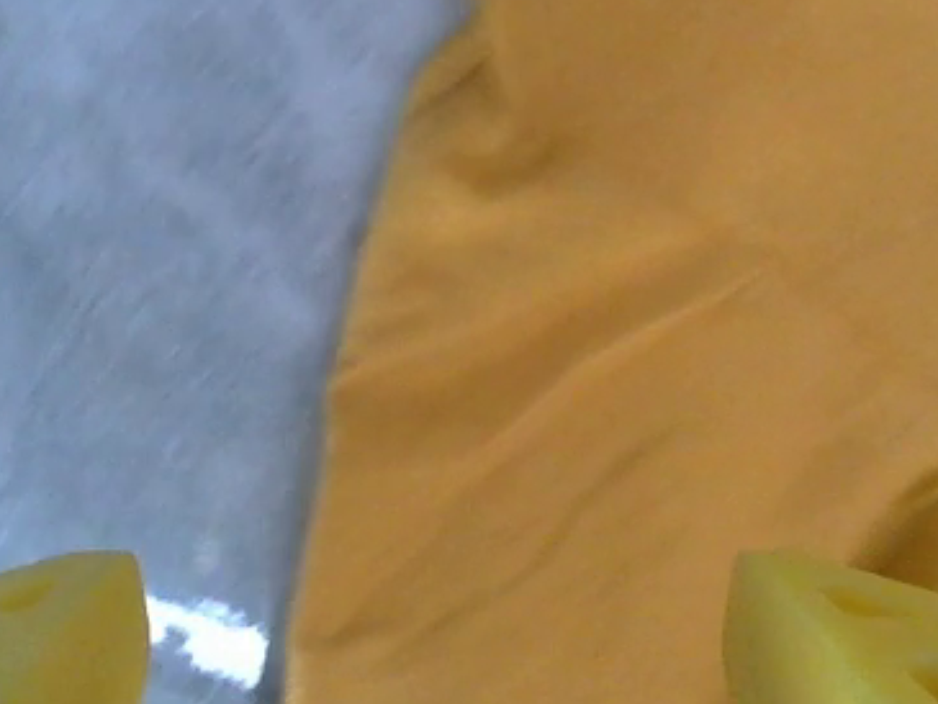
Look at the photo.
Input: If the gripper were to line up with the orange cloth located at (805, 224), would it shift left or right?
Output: right
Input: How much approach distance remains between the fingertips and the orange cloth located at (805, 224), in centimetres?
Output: 9.2
